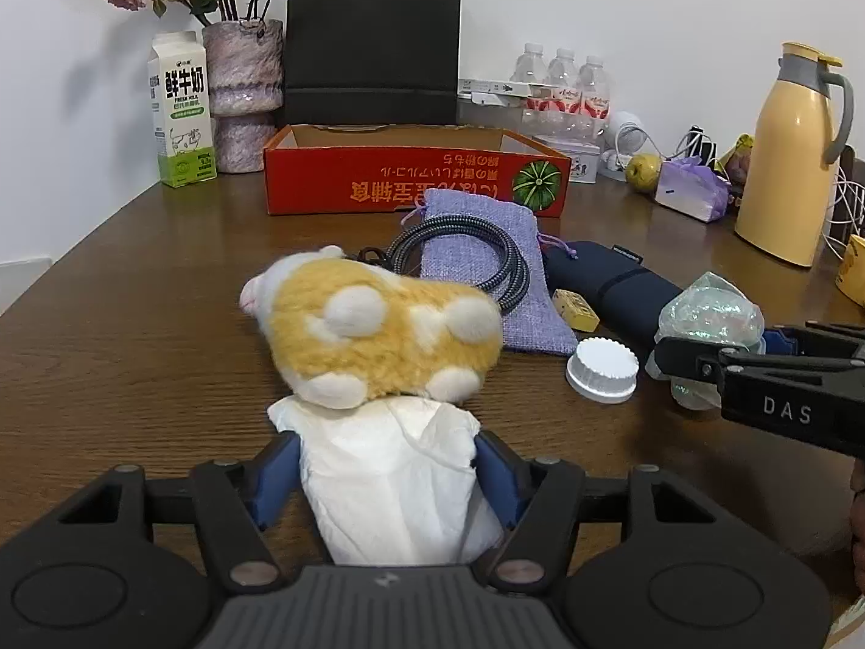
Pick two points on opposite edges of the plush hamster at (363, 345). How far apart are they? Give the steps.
Real size ≈ 5.7 cm
Endpoints: (345, 408), (386, 271)
Apparent size = sqrt((386 - 345)^2 + (408 - 271)^2) = 143 px
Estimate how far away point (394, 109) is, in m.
0.615
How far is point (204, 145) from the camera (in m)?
0.590
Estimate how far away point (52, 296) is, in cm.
30.6
